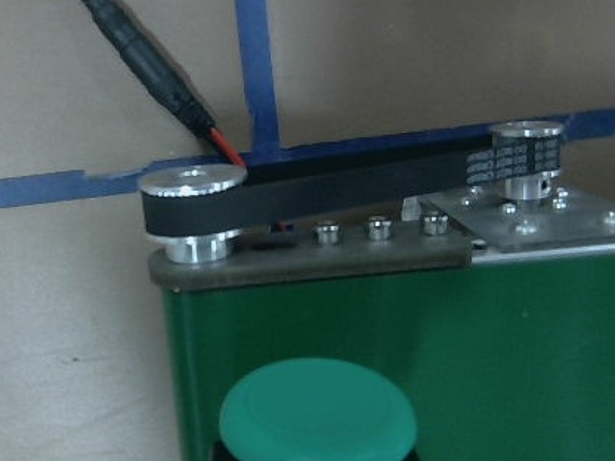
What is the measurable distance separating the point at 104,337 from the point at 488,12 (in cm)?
17.5

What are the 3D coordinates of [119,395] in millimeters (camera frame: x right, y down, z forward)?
(-71, 62, 253)

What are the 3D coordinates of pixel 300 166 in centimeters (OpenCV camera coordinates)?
(-0.2, -1.7, 18.4)

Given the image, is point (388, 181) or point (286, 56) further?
point (286, 56)

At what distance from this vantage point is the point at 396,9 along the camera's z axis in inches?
9.05

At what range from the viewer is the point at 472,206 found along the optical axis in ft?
0.696

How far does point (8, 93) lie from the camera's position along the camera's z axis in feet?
0.714

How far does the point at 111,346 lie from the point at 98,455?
4.7 cm

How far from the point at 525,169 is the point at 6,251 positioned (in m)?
0.171

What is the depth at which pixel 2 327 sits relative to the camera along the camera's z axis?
0.784ft

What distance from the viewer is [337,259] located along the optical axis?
0.174 meters

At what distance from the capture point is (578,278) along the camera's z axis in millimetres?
185

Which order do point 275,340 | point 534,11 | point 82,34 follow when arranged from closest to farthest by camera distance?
point 275,340
point 82,34
point 534,11

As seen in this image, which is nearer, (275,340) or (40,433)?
(275,340)

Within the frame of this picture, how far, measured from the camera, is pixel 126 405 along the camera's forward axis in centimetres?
25.5

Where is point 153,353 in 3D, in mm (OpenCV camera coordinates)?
(-57, 46, 251)

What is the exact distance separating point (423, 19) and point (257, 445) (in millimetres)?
156

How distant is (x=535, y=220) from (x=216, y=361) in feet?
0.315

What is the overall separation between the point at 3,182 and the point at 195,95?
0.071m

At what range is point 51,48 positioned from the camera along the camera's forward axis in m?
0.216

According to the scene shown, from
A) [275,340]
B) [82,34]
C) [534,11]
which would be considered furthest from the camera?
[534,11]

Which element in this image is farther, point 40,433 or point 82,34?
point 40,433

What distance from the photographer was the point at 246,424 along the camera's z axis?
5.55 inches
